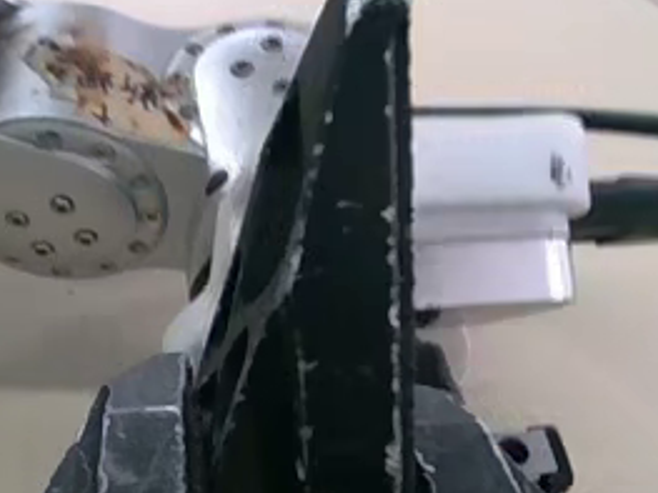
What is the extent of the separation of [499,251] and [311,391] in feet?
0.288

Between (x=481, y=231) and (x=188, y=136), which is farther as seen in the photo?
(x=188, y=136)

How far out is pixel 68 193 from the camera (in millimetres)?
222

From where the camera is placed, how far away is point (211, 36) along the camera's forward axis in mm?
238

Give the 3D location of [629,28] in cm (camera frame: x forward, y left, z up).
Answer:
(49.7, -14.3, 10.4)

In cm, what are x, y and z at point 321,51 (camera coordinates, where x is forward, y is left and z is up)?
(7.4, 0.1, 1.4)

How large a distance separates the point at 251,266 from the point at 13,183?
0.157m

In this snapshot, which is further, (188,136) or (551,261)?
(188,136)

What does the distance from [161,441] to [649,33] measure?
46.7 centimetres

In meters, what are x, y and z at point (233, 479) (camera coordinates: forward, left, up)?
(0.072, 0.007, -0.017)

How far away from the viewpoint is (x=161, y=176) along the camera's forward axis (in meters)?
0.225

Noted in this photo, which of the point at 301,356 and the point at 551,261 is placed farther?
the point at 551,261

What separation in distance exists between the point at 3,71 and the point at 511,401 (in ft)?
0.503

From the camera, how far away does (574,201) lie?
0.500 ft

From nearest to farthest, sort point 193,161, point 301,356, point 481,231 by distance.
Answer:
1. point 301,356
2. point 481,231
3. point 193,161

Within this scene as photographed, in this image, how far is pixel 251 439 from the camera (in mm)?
71

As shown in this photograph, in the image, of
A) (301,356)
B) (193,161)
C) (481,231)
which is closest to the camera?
(301,356)

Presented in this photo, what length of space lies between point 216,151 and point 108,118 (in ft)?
0.085

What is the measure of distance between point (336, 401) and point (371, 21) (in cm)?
2.7

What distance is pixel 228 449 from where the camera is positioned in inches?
2.84

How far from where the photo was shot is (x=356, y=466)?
6.9 cm

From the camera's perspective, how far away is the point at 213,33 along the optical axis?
239mm

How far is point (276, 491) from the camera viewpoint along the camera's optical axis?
0.071 meters
